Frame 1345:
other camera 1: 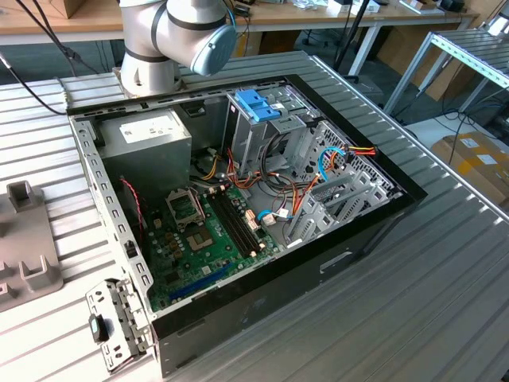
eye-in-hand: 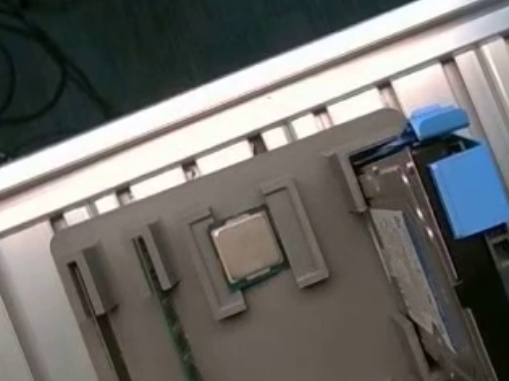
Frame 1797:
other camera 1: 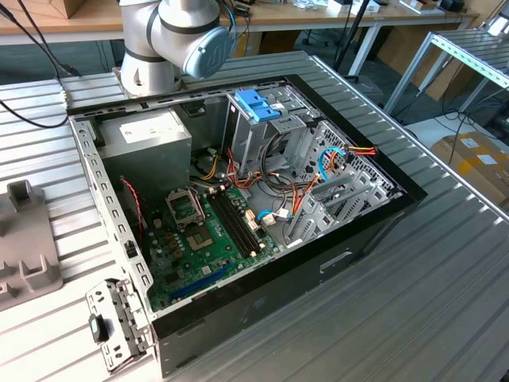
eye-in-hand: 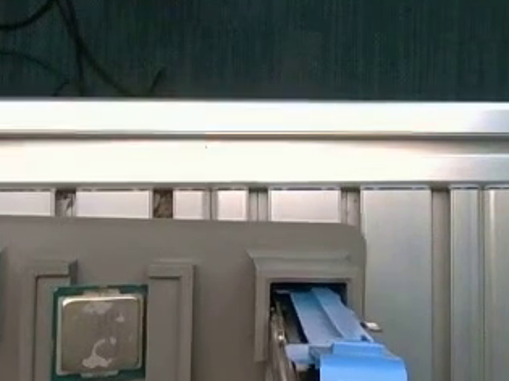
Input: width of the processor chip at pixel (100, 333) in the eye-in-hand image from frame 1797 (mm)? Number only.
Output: 33
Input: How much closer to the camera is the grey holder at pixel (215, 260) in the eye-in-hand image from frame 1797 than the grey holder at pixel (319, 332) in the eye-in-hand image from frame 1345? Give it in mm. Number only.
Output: 88
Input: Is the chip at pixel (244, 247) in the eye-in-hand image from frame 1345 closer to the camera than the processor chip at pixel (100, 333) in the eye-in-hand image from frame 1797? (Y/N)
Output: N.
